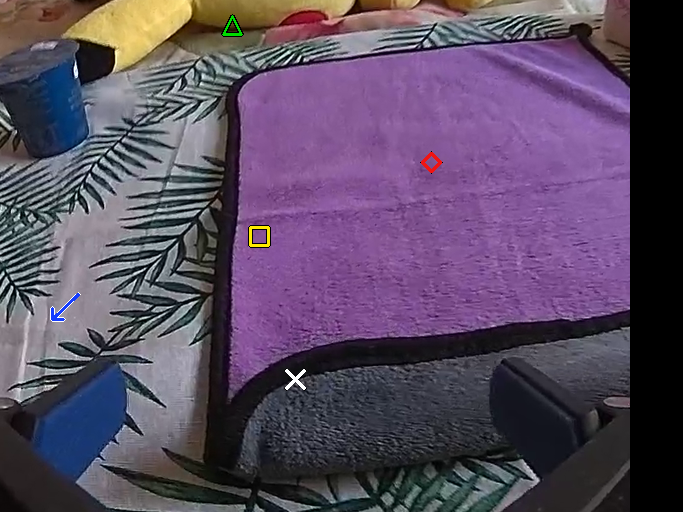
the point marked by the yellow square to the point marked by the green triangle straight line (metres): 0.326
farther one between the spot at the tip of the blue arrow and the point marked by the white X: spot at the tip of the blue arrow
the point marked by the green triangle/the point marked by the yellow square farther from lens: point marked by the green triangle
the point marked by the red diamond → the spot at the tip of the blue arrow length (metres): 0.218
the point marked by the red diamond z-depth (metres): 0.348
